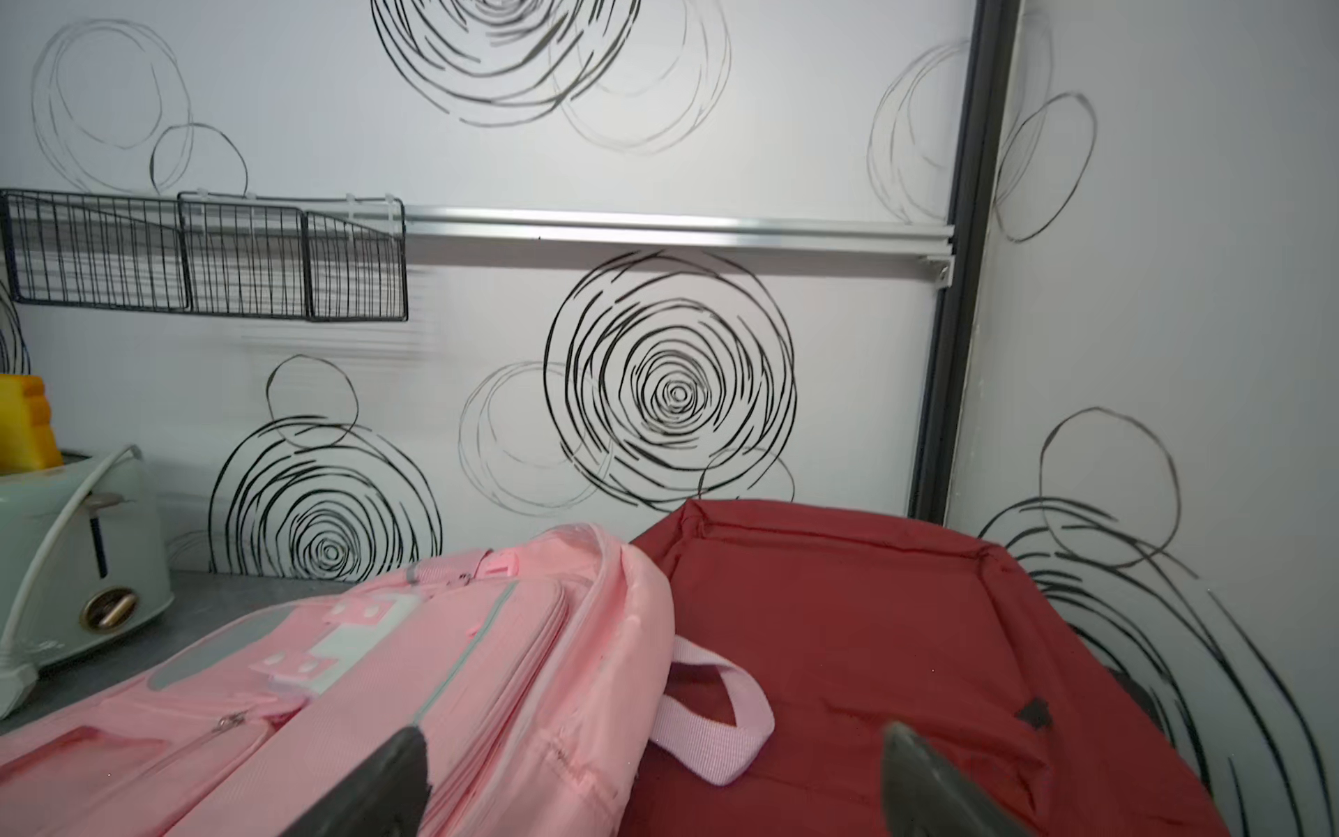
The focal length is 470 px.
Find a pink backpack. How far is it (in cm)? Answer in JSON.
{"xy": [513, 649], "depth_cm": 26.0}
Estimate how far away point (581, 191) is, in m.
0.550
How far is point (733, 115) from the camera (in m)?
0.523
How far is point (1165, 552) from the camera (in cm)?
31.0
